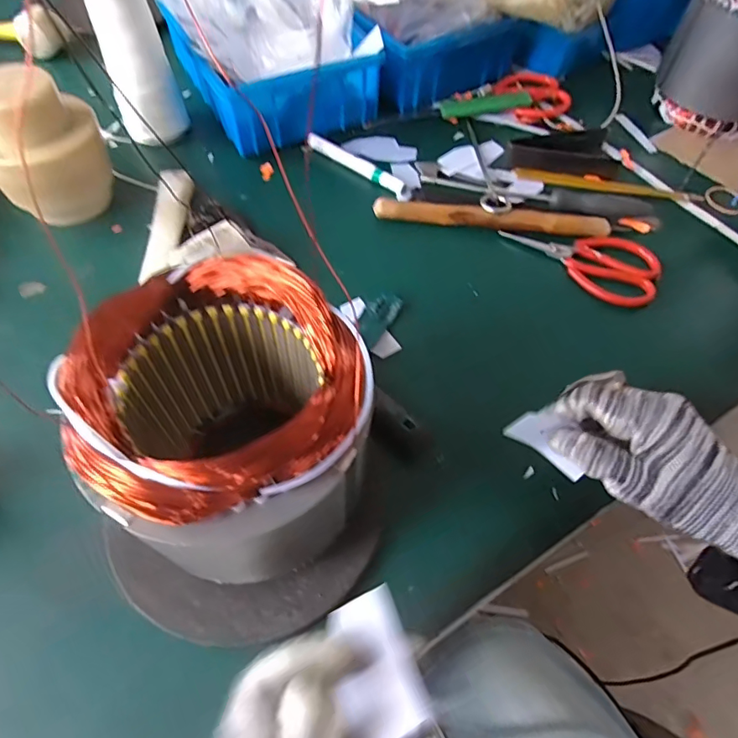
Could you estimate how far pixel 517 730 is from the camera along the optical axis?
43.3 cm

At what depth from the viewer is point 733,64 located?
582 mm

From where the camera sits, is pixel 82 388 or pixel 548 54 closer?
pixel 82 388

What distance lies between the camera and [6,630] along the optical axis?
344mm

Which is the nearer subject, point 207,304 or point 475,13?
point 207,304

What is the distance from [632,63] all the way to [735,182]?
258 mm

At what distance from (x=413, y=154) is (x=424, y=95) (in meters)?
0.094

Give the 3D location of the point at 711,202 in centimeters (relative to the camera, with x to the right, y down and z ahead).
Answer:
(39.1, -19.0, 57.0)

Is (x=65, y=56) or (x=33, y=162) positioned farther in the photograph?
(x=65, y=56)

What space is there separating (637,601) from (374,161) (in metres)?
0.929

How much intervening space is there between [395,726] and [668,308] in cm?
46.1

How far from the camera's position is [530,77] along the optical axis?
67.1 cm

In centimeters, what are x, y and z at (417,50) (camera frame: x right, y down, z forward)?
(5.7, -37.6, 59.0)

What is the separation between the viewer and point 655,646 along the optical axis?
92.1cm

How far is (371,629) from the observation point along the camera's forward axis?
0.221m

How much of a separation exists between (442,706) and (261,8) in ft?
2.631

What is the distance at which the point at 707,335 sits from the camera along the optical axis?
47.5 centimetres

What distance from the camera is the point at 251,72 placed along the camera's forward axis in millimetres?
600

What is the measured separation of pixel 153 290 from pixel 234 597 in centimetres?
20.5

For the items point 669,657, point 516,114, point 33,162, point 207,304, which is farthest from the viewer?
point 669,657

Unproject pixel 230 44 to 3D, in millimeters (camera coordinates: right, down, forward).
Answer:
(-170, -397, 610)

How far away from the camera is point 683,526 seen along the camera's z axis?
0.287 m

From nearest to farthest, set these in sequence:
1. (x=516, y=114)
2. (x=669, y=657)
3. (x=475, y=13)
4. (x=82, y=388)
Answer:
1. (x=82, y=388)
2. (x=475, y=13)
3. (x=516, y=114)
4. (x=669, y=657)
